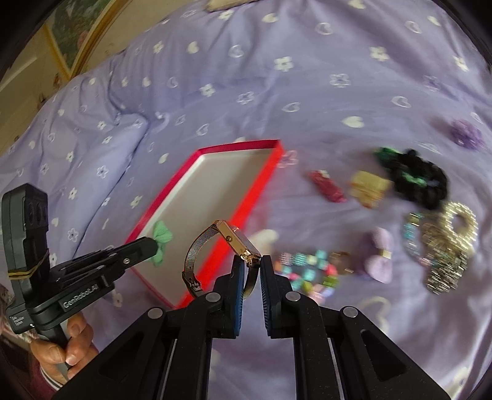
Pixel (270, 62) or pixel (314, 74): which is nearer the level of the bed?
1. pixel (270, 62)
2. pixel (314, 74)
2. pixel (314, 74)

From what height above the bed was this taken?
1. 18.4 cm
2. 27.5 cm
1. 18.4 cm

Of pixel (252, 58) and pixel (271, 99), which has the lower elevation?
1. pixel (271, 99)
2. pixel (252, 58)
1. pixel (271, 99)

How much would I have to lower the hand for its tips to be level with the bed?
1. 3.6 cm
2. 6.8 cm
2. 6.8 cm

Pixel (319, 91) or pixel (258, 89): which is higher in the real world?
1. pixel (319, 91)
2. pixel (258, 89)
2. pixel (258, 89)

